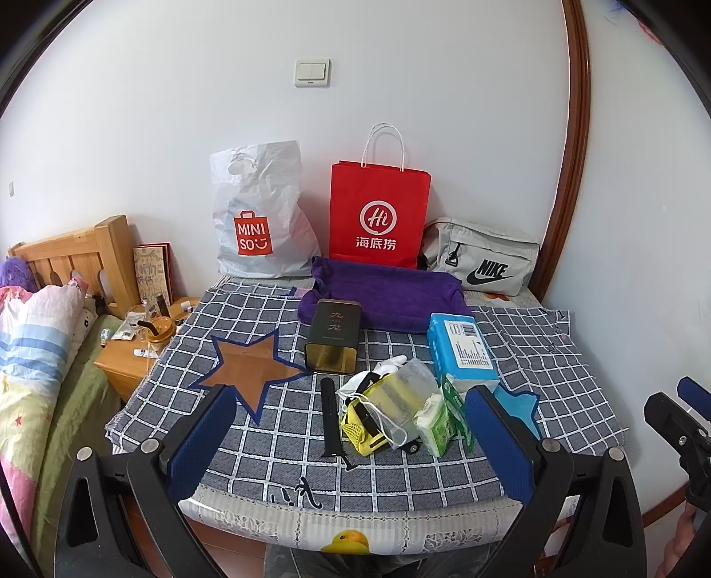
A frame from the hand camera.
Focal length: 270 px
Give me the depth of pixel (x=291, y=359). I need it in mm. 439 millimeters
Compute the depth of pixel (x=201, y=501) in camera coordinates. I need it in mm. 227 millimeters
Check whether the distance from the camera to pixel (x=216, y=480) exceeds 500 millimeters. No
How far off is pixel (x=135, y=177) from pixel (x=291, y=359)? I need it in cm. 81.6 centimeters
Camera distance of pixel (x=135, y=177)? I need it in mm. 607 millimeters
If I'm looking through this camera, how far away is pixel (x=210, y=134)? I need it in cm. 57.0 centimeters
